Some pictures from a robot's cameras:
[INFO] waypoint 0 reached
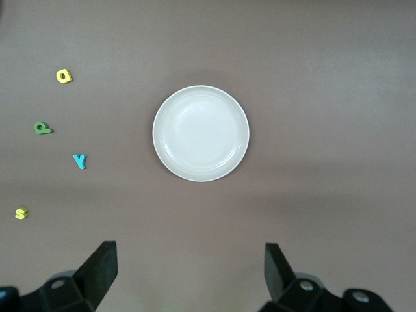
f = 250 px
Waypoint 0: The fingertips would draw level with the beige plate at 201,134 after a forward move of 38.1 centimetres.
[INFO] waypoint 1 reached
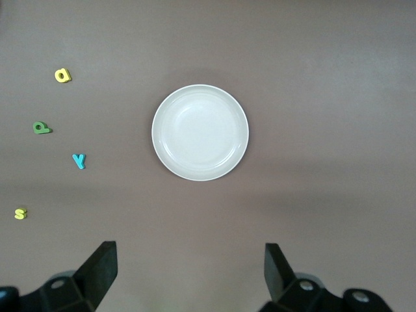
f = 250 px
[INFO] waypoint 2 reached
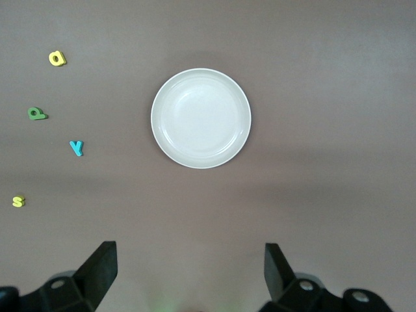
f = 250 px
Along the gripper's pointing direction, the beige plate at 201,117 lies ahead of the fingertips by 36.5 centimetres.
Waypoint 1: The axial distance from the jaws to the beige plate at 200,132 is 37.9 centimetres.
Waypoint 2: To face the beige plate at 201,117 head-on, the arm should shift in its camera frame up.
